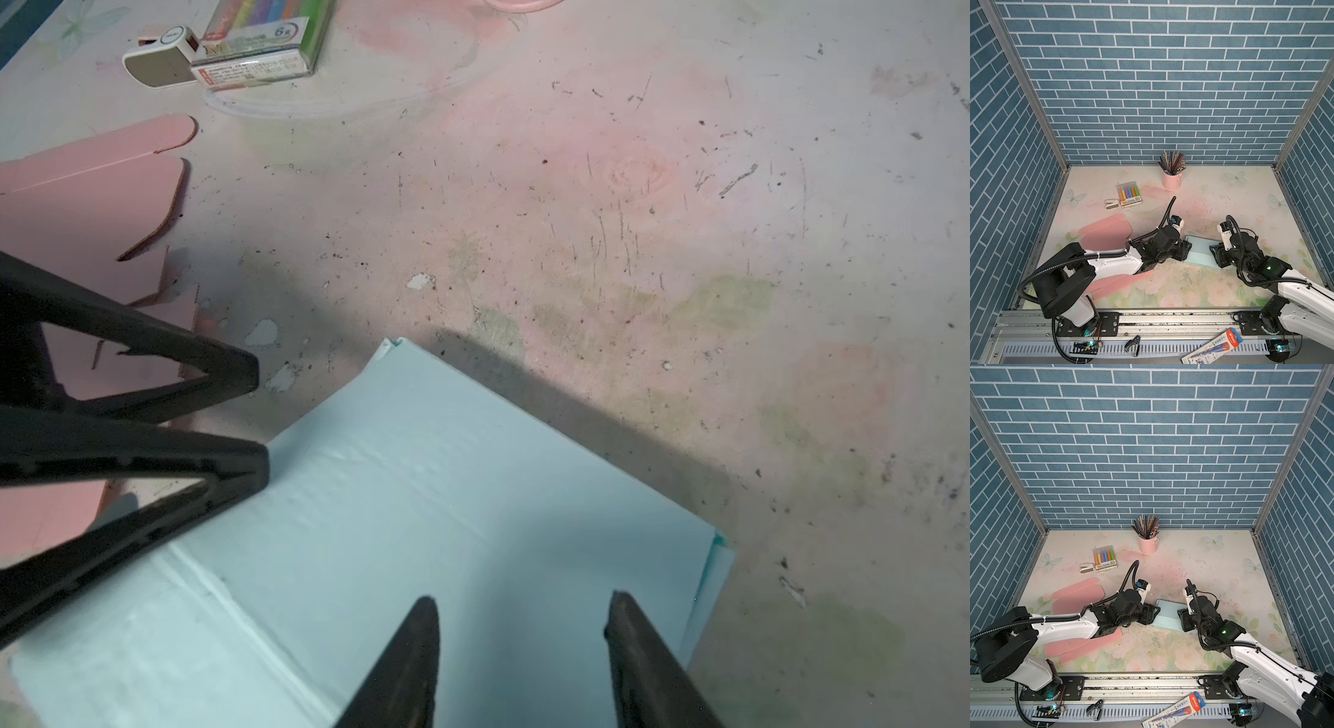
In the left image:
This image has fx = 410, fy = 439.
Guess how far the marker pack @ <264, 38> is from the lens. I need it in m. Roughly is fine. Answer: 0.35
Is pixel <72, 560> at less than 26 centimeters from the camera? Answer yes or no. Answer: Yes.
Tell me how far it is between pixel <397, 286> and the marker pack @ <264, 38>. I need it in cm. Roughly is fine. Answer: 25
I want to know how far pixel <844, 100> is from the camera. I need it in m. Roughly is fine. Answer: 0.23
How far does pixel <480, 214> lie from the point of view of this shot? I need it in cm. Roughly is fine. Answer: 26
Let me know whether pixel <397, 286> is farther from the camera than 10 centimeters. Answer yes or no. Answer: Yes.
